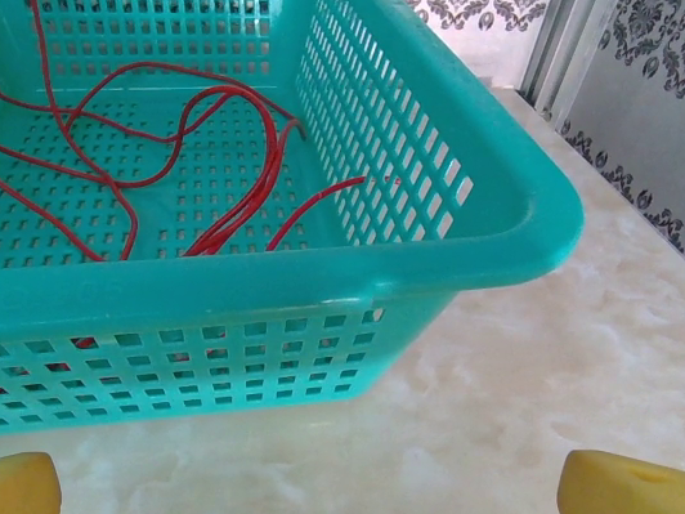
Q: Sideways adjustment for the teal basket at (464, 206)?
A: Probably 0.048 m to the right.
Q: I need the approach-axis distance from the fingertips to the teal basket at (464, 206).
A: 0.081 m from the fingertips.
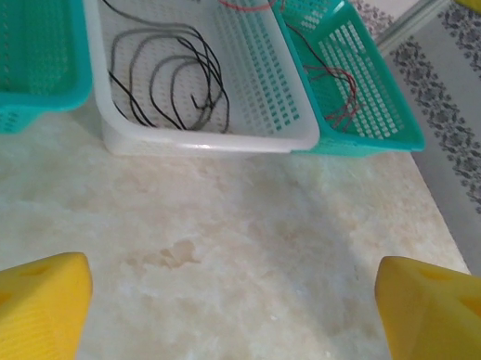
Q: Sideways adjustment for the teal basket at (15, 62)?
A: Probably 0.226 m to the left.
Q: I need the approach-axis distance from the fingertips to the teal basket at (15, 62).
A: 0.301 m from the fingertips.
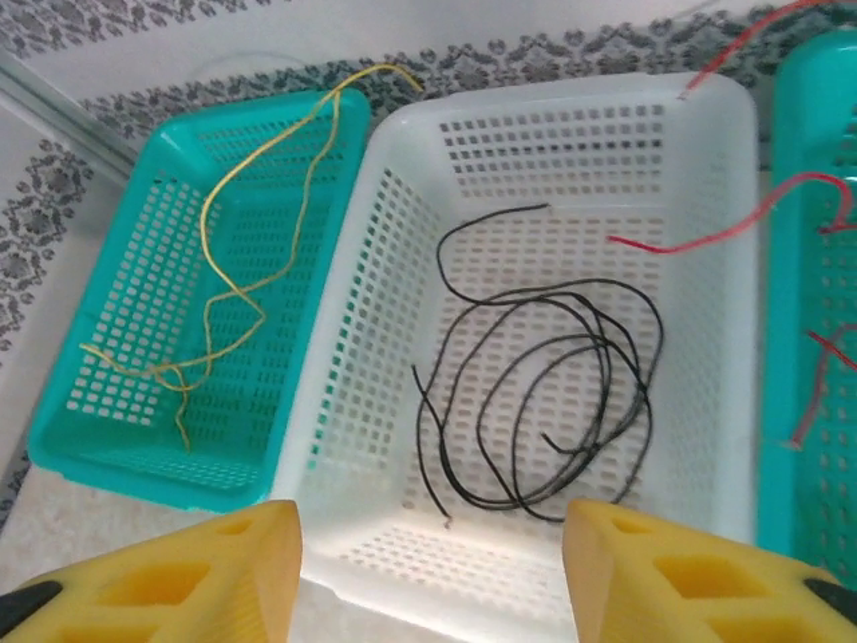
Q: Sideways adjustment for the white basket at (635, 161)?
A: Probably 0.155 m to the right.
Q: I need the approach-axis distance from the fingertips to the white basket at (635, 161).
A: 0.336 m from the fingertips.
